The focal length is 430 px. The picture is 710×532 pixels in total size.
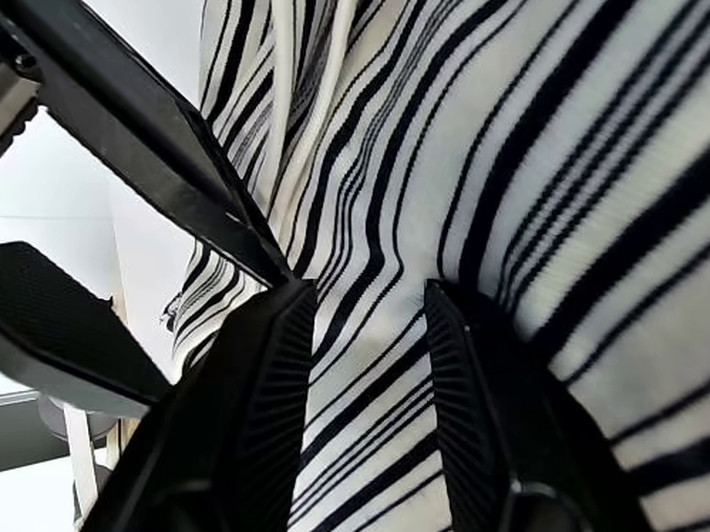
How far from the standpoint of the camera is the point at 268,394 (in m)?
0.066

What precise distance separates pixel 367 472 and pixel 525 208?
8.6 cm

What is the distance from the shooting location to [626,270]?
0.064 metres

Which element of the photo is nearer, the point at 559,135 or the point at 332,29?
the point at 559,135

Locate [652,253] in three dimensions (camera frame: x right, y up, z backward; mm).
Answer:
(45, 2, -62)

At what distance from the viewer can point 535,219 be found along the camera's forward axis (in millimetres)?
73

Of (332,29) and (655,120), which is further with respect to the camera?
(332,29)

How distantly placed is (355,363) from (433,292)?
0.043 meters

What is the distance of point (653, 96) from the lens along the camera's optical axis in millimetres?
61

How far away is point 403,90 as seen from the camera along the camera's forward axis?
0.100m

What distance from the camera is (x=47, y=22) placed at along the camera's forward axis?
0.273 feet

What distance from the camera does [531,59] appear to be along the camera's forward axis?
0.240 ft

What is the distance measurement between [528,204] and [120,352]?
0.314ft

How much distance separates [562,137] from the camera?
6.9 centimetres

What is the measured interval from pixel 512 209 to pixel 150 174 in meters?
0.070

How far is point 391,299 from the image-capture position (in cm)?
11.2

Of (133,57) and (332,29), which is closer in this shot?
(133,57)

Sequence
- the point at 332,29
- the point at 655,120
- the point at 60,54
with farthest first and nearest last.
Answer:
the point at 332,29 → the point at 60,54 → the point at 655,120

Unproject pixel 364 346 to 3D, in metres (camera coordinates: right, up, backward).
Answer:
(0.003, -0.023, -0.121)

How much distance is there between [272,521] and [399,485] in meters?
0.051

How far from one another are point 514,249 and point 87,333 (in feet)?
0.313

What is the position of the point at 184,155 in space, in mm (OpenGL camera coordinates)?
(-33, 21, -87)

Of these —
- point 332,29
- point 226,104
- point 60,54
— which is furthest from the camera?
point 226,104
